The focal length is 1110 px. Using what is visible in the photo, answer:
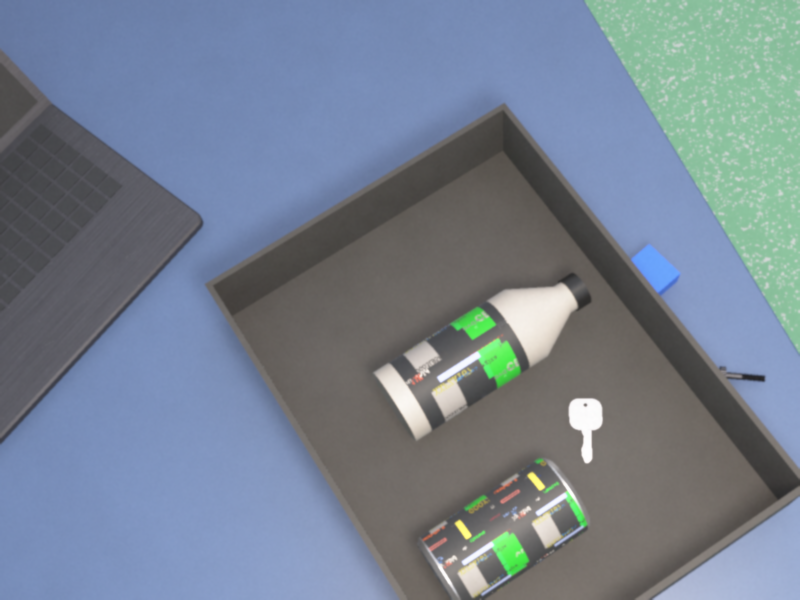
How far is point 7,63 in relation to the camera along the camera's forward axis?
40.92 inches

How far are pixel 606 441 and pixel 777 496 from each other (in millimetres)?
140

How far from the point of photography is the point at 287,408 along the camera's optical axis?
34.40 inches

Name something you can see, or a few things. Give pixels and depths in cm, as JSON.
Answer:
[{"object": "bolt", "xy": [741, 375], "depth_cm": 91.9}, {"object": "can", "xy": [505, 532], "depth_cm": 83.0}]

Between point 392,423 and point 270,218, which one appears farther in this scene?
point 270,218

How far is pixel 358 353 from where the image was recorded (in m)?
0.962

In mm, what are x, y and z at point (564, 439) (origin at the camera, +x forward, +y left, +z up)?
(919, -136, -115)

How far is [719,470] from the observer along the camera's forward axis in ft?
2.951

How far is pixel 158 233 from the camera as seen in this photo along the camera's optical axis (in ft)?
3.318

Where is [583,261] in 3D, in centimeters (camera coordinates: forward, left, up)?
(97.6, -16.1, 3.4)

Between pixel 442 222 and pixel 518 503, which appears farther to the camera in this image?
pixel 442 222

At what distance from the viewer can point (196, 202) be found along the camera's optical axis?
1.034m

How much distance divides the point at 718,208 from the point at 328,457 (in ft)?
3.895

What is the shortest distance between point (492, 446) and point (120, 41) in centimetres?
55.2

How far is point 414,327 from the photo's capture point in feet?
3.172

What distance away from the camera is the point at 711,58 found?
201.9 cm

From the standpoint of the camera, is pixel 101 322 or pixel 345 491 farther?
pixel 101 322

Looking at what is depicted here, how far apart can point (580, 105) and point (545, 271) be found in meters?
0.173
